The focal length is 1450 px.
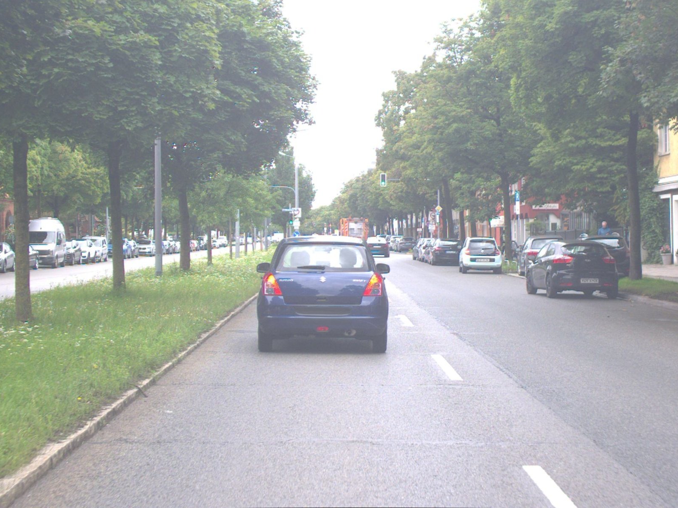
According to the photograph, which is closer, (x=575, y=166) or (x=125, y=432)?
(x=125, y=432)

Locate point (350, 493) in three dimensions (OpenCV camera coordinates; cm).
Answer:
(7, 140, 852)

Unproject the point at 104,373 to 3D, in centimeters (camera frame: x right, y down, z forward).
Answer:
(-202, 102, 1251)

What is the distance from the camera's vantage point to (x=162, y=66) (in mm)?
19031

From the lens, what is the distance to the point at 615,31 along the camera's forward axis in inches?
1208

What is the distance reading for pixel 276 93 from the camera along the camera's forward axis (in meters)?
27.7

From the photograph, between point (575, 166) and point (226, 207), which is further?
point (575, 166)

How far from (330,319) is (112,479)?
875 cm

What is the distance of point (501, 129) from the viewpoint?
65.1 meters

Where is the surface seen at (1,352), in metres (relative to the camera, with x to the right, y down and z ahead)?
(-3.57, 1.04, 15.42)

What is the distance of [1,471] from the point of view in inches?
322

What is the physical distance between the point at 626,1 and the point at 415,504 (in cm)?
2380

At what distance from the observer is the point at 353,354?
17.9m

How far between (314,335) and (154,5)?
507 centimetres

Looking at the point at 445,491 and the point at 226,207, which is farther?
the point at 226,207

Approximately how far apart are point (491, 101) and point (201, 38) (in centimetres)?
4823

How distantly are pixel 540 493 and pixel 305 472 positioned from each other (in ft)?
5.25

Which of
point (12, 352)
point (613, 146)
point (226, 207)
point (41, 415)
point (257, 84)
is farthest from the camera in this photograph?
point (613, 146)

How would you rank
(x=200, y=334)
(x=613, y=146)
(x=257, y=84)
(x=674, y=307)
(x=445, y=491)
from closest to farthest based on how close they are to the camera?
(x=445, y=491), (x=200, y=334), (x=257, y=84), (x=674, y=307), (x=613, y=146)

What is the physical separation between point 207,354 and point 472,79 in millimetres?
50752

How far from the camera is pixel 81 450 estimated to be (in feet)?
32.2

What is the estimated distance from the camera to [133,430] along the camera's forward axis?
439 inches

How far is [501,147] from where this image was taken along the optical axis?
67.1m
